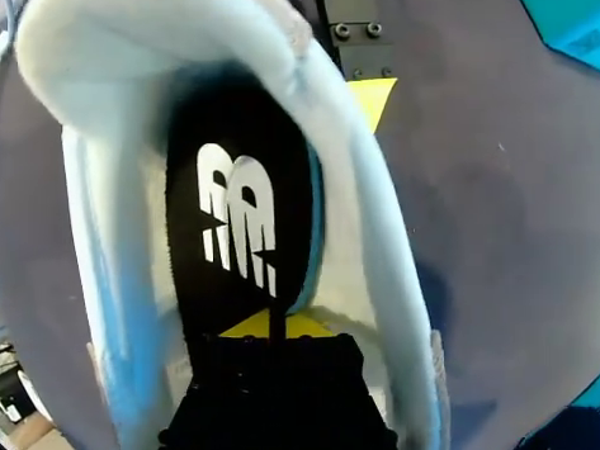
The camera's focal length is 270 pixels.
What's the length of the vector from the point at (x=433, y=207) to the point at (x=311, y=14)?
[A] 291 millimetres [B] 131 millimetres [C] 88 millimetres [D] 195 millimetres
B
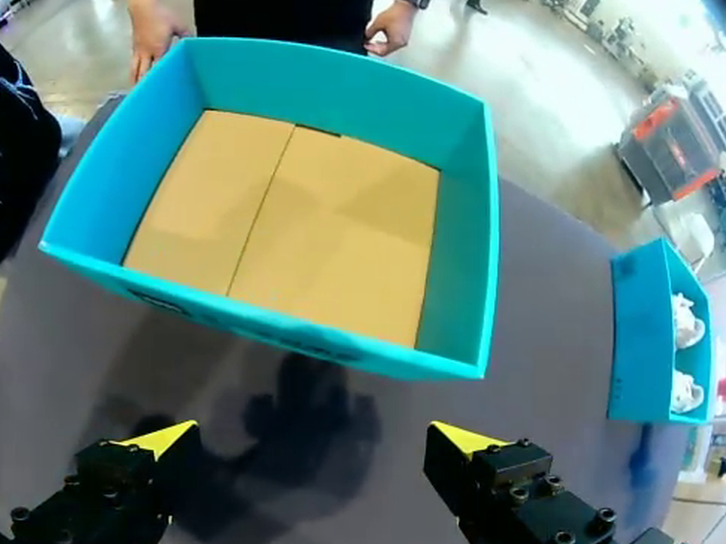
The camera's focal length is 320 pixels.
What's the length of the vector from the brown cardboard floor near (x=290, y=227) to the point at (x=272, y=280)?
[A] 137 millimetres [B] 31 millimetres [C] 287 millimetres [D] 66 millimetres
D
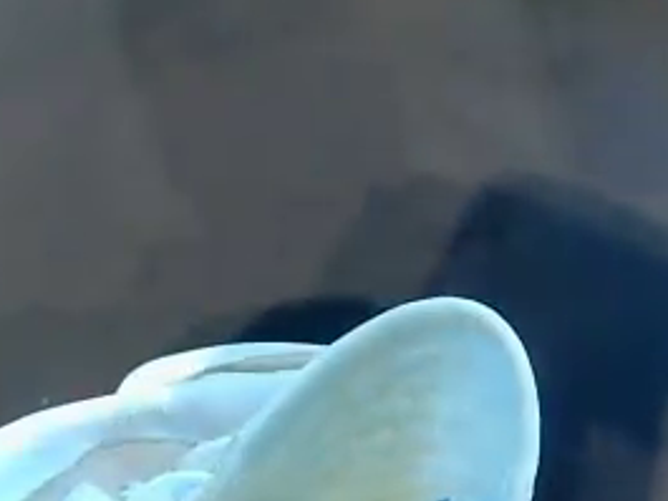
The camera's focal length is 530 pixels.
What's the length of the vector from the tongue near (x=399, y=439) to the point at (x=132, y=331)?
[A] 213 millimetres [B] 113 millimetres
B
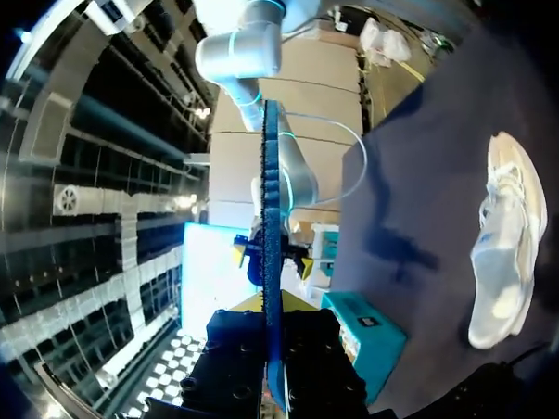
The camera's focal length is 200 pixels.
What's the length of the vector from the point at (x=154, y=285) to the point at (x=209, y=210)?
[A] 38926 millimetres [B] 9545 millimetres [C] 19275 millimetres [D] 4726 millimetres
D
